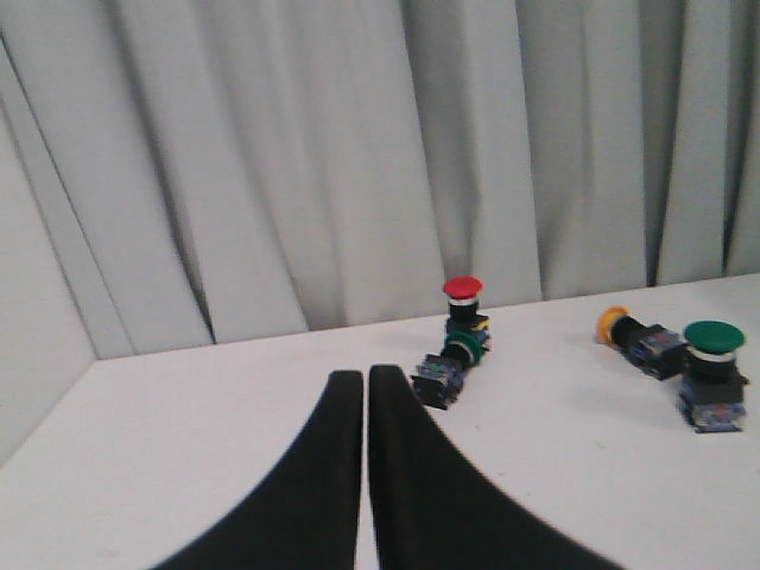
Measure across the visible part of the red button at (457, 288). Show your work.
True span ~ 3.8 cm
Endpoints: (443, 290), (482, 285)
Span in pixels = sqrt((482 - 443)**2 + (290 - 285)**2) = 39 px
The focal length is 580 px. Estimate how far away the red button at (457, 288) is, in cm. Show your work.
Depth = focal length * true span / span in pixels = 580 * 3.8 / 39 = 56.5 cm
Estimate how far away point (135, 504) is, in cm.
46.6
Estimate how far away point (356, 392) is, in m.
0.104
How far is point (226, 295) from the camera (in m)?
0.673
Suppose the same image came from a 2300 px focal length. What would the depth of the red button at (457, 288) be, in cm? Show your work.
Depth = focal length * true span / span in pixels = 2300 * 3.8 / 39 = 224.1 cm
